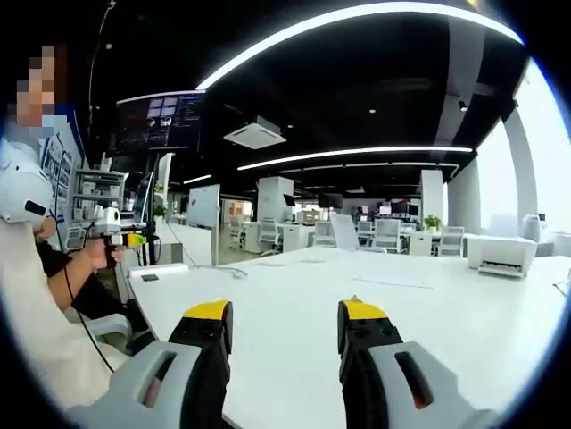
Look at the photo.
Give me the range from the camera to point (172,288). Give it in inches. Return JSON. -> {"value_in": 16.1}
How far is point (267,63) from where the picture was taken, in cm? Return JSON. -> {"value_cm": 176.5}
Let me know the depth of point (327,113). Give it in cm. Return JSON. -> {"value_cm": 289.3}
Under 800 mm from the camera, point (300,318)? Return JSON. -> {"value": true}
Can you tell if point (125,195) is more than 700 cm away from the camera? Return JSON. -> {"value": false}
